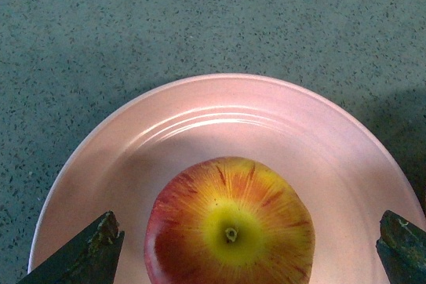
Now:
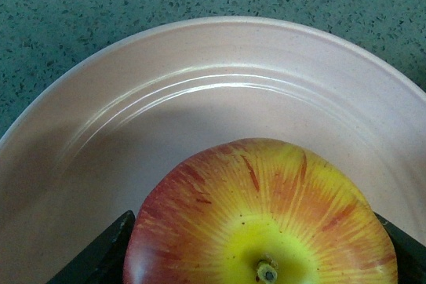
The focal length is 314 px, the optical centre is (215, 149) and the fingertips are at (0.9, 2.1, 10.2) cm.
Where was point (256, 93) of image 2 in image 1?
[246, 126]
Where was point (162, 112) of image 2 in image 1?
[176, 140]
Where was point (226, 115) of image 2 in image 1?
[223, 142]
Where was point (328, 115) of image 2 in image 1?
[298, 142]
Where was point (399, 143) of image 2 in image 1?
[349, 161]
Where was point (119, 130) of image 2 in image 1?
[145, 153]
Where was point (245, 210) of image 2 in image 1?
[217, 196]
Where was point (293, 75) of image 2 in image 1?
[272, 114]
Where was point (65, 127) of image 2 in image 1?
[109, 151]
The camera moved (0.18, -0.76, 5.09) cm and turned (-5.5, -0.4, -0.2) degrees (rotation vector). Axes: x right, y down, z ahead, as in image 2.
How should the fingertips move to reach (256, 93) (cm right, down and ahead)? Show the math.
Match in image 1: (246, 126)
Lens distortion: small
Without the rotation = (246, 126) rotated by (5.5, 0.4, 0.2) degrees = (249, 95)
Parallax in x = 249 - 256 = -7 px, too small to triangulate
Estimated depth ≈ 14.4 cm
Right of the camera = (x - centre x) * depth / focal length = (256 - 215) * 14.4 / 314 = 1.9 cm
Down from the camera = (y - centre y) * depth / focal length = (93 - 149) * 14.4 / 314 = -2.6 cm
From the fingertips = (right, down, depth) - fingertips = (1.9, -2.6, 14.4) - (0.9, 2.1, 10.2) = (1.0, -4.7, 4.2) cm
Between the fingers? no
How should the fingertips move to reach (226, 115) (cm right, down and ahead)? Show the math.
Match in image 1: (223, 142)
Lens distortion: small
Without the rotation = (223, 142) rotated by (5.5, 0.4, 0.2) degrees = (225, 112)
Parallax in y = 112 - 115 = -3 px, too small to triangulate
Estimated depth ≈ 14.3 cm
Right of the camera = (x - centre x) * depth / focal length = (226 - 215) * 14.3 / 314 = 0.5 cm
Down from the camera = (y - centre y) * depth / focal length = (115 - 149) * 14.3 / 314 = -1.5 cm
From the fingertips = (right, down, depth) - fingertips = (0.5, -1.5, 14.3) - (0.9, 2.1, 10.2) = (-0.4, -3.6, 4.1) cm
Between the fingers? no
